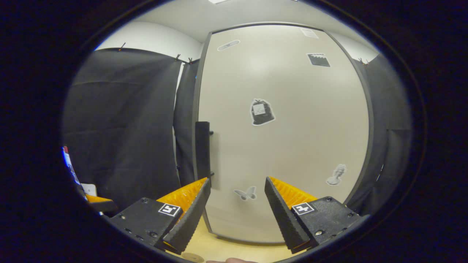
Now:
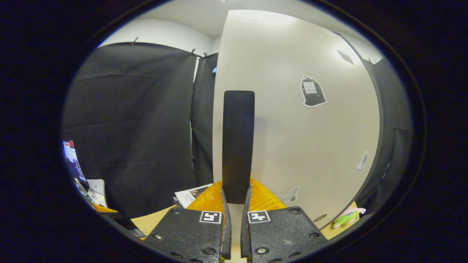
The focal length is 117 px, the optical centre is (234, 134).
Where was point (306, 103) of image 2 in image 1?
[254, 122]
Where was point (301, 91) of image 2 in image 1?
[250, 113]
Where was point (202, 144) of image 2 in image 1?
[185, 153]
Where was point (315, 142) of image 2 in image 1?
[261, 154]
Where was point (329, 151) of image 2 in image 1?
[276, 162]
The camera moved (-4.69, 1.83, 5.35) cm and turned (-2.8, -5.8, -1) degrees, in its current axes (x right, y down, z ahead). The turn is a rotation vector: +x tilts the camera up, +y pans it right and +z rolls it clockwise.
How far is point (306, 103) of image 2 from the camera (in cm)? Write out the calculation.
Same point in image 1: (254, 122)
Lens distortion: too large to triangulate
Depth by eye ≈ 12.9 cm
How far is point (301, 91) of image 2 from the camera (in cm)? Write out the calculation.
Same point in image 1: (250, 113)
Lens distortion: too large to triangulate
Depth by eye ≈ 13.0 cm
